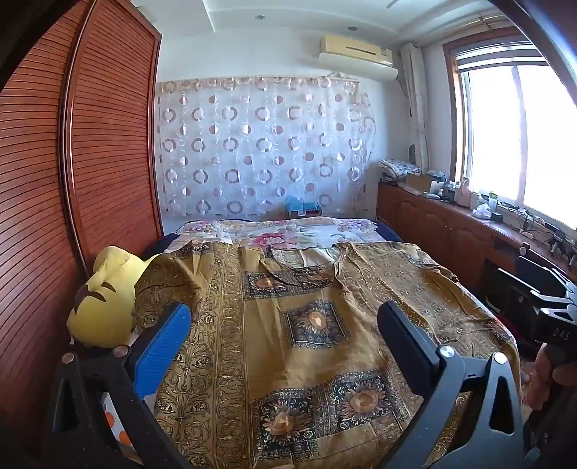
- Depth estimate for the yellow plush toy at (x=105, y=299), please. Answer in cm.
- 44.7 cm.
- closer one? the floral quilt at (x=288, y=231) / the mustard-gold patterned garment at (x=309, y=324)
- The mustard-gold patterned garment.
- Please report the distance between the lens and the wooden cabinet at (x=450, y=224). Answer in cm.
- 131.6 cm.
